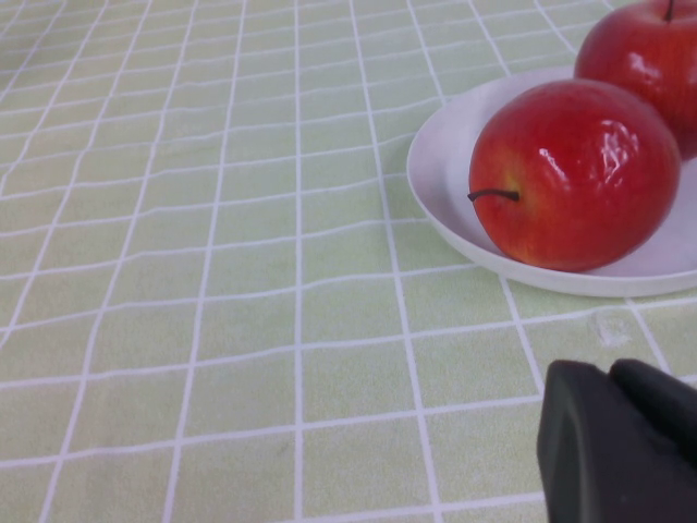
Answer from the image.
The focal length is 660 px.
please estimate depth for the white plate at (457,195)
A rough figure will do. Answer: Roughly 35 centimeters from the viewpoint.
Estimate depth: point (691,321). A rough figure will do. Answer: The camera is 27 centimeters from point (691,321).
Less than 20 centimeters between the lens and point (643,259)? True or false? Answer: false
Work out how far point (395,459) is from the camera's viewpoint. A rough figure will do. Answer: The depth is 24 centimeters.
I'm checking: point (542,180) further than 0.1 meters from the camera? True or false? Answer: true
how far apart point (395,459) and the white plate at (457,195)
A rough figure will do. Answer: About 16 centimeters, straight-line.
